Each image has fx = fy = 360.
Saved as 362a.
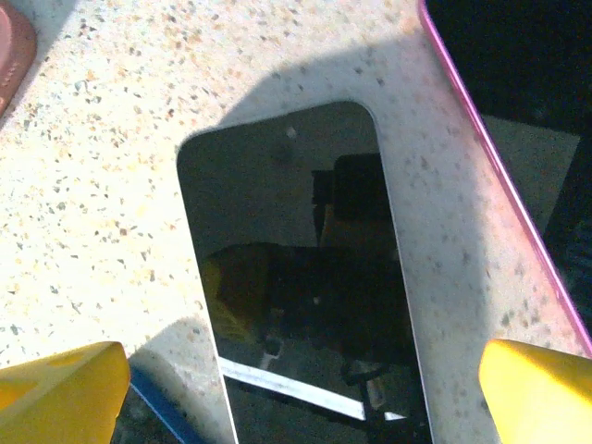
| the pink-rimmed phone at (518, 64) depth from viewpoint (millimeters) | 110 |
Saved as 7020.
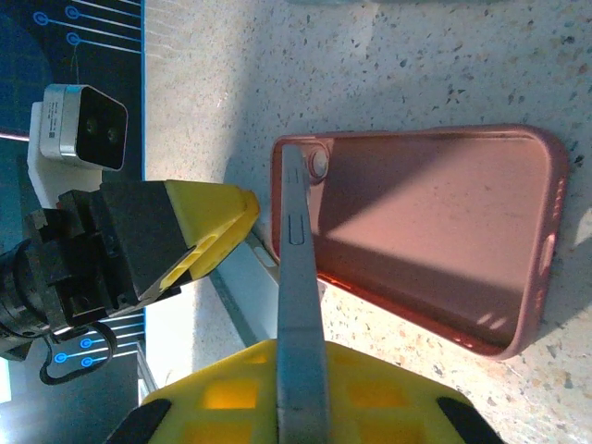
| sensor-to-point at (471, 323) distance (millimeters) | 128 |
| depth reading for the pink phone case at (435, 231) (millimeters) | 140 |
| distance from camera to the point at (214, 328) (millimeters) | 343 |
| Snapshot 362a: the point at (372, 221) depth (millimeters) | 120 |
